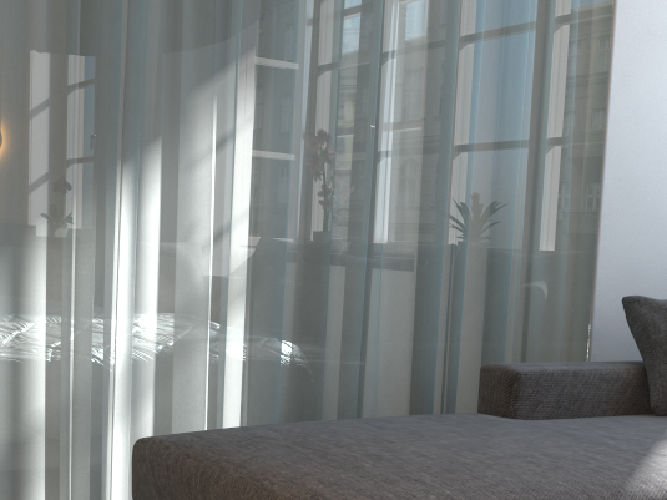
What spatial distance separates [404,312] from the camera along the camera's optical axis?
119 inches

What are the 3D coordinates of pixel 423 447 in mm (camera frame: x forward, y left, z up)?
(2193, -180, -396)

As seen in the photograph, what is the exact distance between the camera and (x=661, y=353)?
9.61ft

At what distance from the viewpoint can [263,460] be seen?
209 centimetres

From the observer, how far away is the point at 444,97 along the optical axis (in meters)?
3.06

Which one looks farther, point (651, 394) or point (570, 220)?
point (570, 220)

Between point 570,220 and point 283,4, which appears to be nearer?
point 283,4

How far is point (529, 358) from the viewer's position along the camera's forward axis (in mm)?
3252

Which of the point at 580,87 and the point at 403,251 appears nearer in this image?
the point at 403,251

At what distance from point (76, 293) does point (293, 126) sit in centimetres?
69

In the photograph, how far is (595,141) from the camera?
3362 mm

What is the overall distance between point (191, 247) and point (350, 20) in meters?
0.72

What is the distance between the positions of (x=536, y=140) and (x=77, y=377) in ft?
4.90

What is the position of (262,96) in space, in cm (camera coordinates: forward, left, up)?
(278, 17, 37)

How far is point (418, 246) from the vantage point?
3030 millimetres

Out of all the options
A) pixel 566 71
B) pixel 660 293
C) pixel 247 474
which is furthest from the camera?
pixel 660 293

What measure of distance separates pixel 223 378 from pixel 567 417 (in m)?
0.90

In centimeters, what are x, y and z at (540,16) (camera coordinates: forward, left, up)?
(323, -60, 67)

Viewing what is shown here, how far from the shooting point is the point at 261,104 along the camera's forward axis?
277cm

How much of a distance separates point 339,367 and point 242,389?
0.94 feet

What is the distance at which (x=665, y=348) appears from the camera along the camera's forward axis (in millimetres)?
2931

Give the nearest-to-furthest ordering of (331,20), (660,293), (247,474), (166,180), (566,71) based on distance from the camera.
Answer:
1. (247,474)
2. (166,180)
3. (331,20)
4. (566,71)
5. (660,293)

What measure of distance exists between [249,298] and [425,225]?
0.57 m
